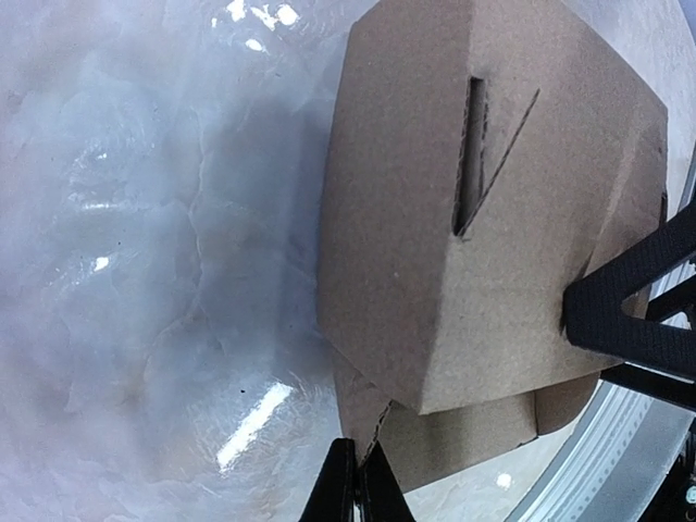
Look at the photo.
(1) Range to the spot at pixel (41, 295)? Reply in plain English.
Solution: From the viewpoint of this photo, the spot at pixel (41, 295) is 9 centimetres away.
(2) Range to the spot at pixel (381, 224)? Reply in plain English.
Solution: From the viewpoint of this photo, the spot at pixel (381, 224) is 8 centimetres away.
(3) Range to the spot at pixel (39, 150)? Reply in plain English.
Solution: From the viewpoint of this photo, the spot at pixel (39, 150) is 8 centimetres away.
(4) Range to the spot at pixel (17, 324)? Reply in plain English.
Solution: From the viewpoint of this photo, the spot at pixel (17, 324) is 9 centimetres away.
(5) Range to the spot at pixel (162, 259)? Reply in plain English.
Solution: From the viewpoint of this photo, the spot at pixel (162, 259) is 10 centimetres away.
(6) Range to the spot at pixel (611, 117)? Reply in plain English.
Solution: From the viewpoint of this photo, the spot at pixel (611, 117) is 8 centimetres away.
